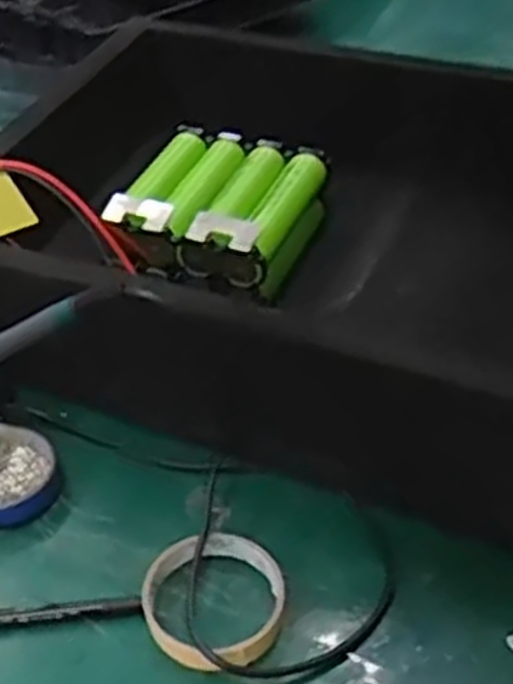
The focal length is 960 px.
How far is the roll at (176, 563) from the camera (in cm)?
55.7
